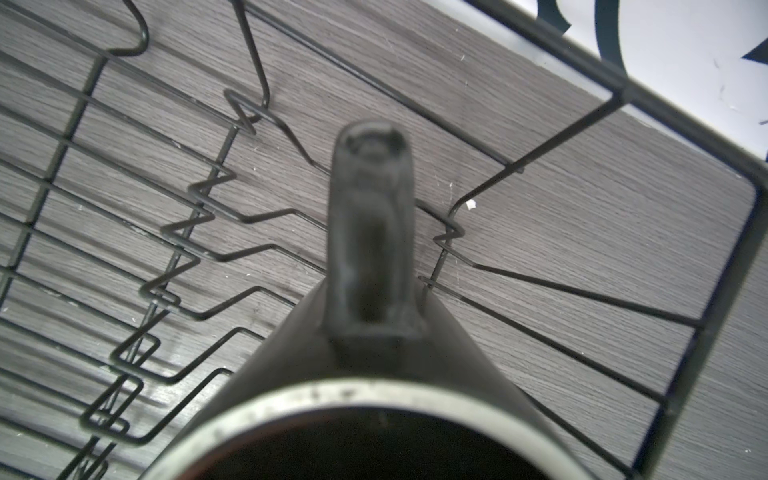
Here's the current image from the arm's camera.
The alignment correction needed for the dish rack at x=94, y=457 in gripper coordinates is 18 centimetres to the left and 11 centimetres down.
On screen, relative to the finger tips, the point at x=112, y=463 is lower.
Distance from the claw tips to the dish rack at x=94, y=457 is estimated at 21 centimetres.
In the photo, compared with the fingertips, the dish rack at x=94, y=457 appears lower.
